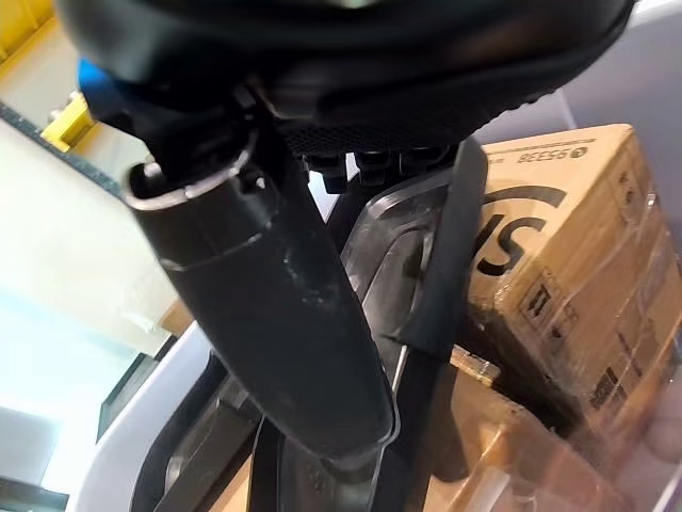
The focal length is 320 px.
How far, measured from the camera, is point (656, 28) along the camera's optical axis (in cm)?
14.8

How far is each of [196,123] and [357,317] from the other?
45 millimetres

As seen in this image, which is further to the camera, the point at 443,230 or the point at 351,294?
the point at 443,230

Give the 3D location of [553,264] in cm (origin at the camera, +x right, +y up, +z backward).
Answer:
(12.2, 0.1, -18.5)

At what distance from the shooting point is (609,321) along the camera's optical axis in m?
0.22

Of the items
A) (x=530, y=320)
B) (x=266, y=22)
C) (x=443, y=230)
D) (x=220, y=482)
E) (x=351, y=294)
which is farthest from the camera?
(x=220, y=482)

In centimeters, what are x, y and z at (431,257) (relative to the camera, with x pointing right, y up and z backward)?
(4.1, 0.3, -14.3)

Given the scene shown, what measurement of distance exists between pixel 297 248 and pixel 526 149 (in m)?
0.24

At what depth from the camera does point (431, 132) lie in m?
0.06

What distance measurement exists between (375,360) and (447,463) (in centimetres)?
13.8

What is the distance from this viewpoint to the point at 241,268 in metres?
0.05

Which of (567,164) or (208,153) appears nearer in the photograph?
(208,153)

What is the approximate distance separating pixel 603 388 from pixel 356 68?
297mm

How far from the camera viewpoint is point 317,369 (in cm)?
6.5

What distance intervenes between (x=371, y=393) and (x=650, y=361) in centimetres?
32.3

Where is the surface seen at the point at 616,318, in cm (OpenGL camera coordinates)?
(19.3, -3.7, -22.5)

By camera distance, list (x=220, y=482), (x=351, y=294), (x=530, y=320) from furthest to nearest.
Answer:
(x=220, y=482)
(x=530, y=320)
(x=351, y=294)

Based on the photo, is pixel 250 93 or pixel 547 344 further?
pixel 547 344

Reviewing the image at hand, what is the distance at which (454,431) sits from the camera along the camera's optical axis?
17.3 centimetres

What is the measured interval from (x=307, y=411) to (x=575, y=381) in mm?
230

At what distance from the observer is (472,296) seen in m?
0.19

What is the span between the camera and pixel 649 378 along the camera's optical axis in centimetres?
27.4

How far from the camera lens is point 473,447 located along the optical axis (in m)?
0.17
